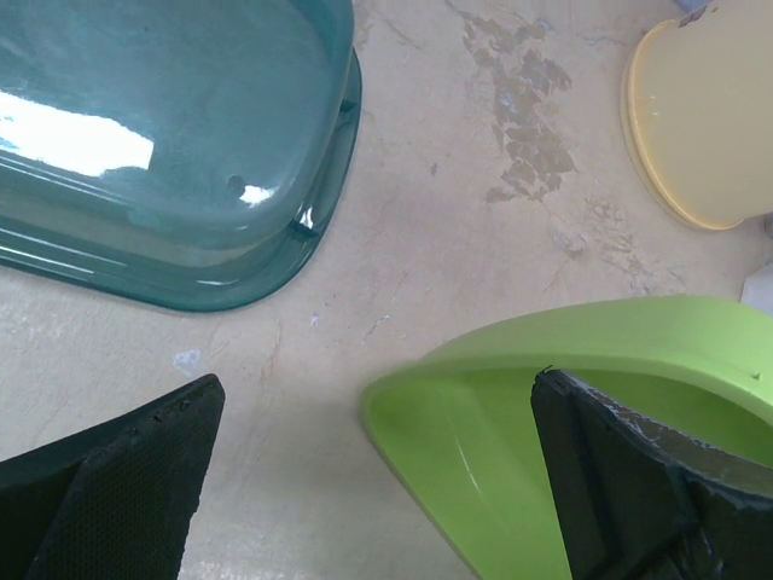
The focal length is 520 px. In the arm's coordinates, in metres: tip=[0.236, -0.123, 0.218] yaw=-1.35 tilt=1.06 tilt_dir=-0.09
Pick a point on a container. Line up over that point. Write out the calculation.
Container: at (769, 108)
Where the gripper would land: (242, 377)
Gap right in the image ≈ 0.385 m
Gap up in the image ≈ 0.222 m
Image right, in the arm's axes = (cos(yaw), sin(yaw)) = (cos(-1.35), sin(-1.35)) = (0.219, -0.976)
Image up, in the arm's axes = (-sin(yaw), cos(yaw)) = (0.976, 0.219)
Move = gap right × image right + gap up × image up = 0.385 × (0.219, -0.976) + 0.222 × (0.976, 0.219) = (0.301, -0.327) m
Goal = tip + move = (0.236, -0.123) + (0.301, -0.327) = (0.537, -0.450) m
Distance to move = √(0.301² + (-0.327)²) = 0.444 m
Lined up before moving (within 0.02 m)? 0.444 ≥ 0.02, so no
